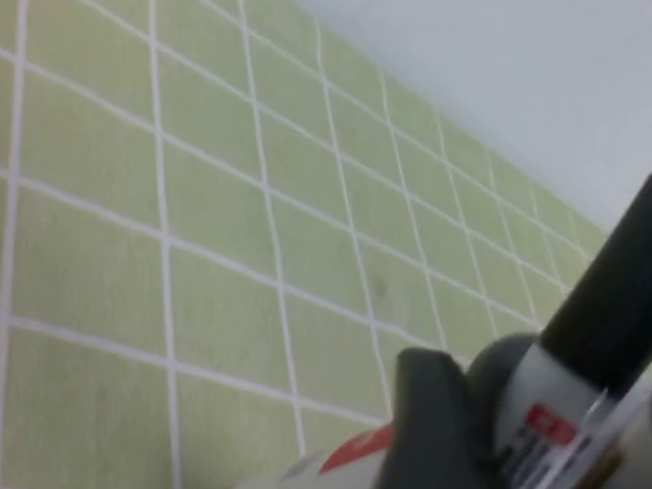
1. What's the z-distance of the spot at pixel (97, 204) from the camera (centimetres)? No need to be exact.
23
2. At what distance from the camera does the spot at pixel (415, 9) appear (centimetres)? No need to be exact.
41
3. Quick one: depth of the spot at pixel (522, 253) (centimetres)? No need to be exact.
45
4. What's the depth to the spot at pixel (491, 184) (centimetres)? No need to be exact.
46
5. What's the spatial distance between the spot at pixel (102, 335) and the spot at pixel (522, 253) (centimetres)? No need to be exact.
29
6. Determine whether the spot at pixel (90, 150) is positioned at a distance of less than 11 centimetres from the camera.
no
